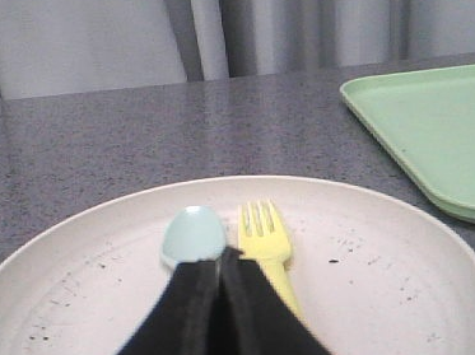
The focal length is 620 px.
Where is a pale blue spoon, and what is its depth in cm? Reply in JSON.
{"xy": [191, 236], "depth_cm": 31.3}
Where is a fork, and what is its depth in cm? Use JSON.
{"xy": [265, 241], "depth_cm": 30.5}
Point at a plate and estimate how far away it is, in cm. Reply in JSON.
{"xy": [394, 286], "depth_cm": 27.0}
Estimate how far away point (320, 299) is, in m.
0.270
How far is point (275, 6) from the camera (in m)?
0.625
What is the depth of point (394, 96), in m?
0.530
